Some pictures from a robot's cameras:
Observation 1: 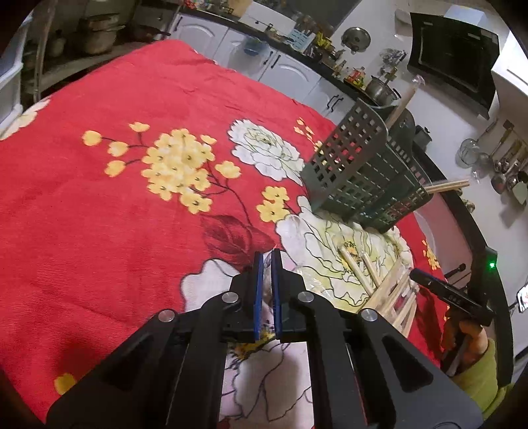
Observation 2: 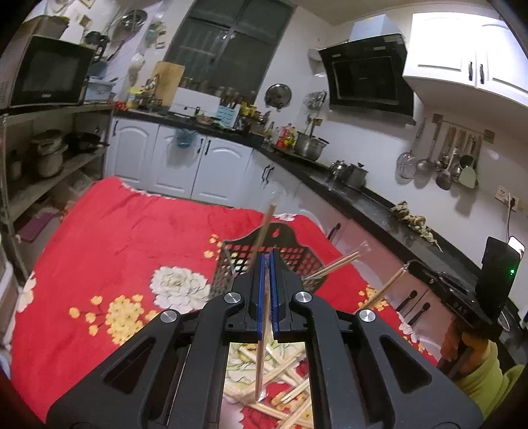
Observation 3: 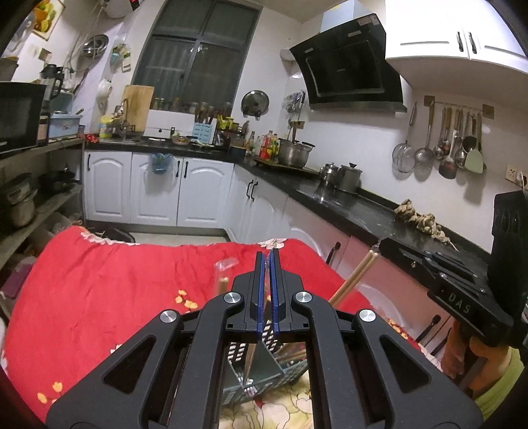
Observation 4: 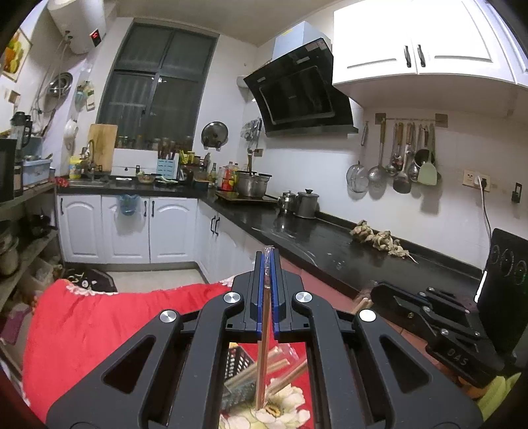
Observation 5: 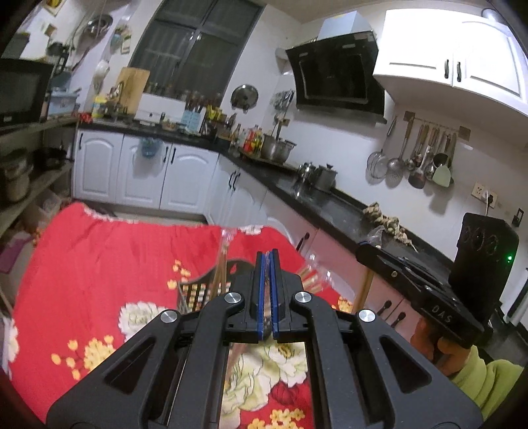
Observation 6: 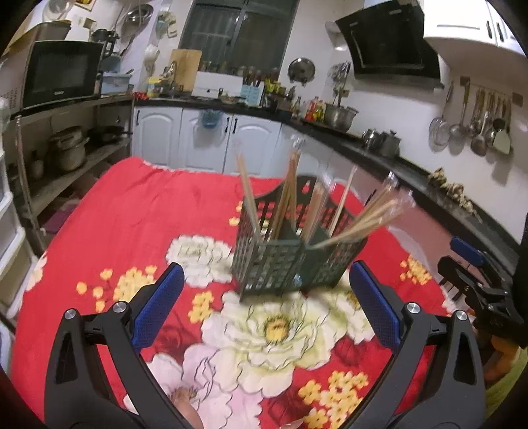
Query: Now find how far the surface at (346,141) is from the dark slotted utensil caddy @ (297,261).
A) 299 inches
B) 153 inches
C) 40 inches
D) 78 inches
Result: C) 40 inches
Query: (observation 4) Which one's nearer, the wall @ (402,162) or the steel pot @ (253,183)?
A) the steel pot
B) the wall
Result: B) the wall
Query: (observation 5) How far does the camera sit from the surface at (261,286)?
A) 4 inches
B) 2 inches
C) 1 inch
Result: A) 4 inches
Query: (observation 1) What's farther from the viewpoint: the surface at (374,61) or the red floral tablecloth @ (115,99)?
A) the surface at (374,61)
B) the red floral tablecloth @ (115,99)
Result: A) the surface at (374,61)
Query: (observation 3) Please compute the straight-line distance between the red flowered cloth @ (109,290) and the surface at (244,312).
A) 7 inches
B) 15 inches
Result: B) 15 inches
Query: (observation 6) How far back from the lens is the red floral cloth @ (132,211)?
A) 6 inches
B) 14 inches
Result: B) 14 inches
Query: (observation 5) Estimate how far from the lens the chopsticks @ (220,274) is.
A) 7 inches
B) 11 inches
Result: B) 11 inches
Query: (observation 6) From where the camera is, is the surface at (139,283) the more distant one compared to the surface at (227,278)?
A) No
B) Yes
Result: A) No
